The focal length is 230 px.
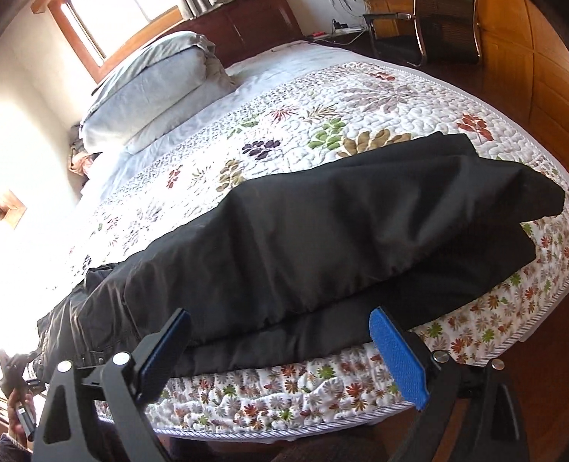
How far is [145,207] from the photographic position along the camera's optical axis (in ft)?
1.829

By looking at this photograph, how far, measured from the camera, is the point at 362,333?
0.169 m

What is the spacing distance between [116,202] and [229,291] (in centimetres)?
77.2

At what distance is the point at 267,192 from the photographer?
0.225 metres

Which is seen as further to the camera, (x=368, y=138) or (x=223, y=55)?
(x=223, y=55)

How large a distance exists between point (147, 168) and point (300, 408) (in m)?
0.881

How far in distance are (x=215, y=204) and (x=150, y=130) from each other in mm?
852

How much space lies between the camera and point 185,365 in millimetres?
216

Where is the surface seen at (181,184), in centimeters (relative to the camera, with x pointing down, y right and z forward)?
(-11.6, -24.8, 51.7)

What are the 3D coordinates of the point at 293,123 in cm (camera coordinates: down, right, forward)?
(-22.0, 1.8, 44.2)

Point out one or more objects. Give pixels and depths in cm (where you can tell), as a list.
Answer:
- black pants [318,236]
- bed [356,100]: 41.2 cm

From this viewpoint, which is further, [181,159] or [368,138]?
[181,159]

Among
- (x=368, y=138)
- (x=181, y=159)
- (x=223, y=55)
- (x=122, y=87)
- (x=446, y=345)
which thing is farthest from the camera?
(x=223, y=55)

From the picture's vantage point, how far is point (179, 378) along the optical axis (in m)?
0.220

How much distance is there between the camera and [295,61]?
0.849m

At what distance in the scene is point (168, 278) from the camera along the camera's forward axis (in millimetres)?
226

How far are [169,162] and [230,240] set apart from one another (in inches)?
23.93

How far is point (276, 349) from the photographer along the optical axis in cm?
19.1
